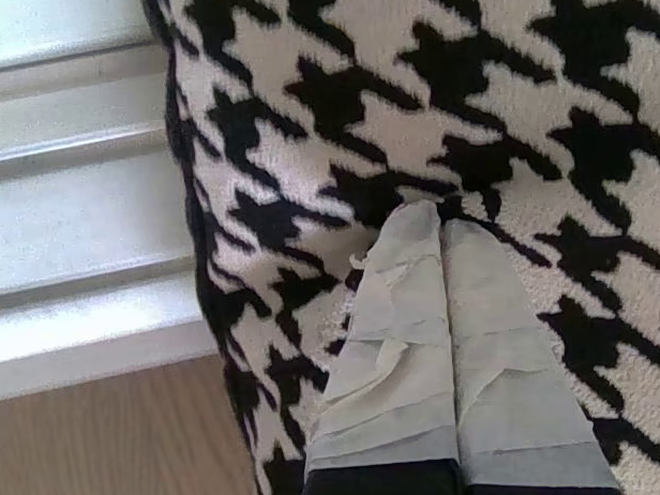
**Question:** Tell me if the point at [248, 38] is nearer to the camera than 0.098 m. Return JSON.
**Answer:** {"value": false}

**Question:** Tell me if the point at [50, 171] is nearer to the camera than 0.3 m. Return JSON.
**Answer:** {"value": true}

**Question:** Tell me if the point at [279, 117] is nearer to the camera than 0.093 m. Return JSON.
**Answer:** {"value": false}

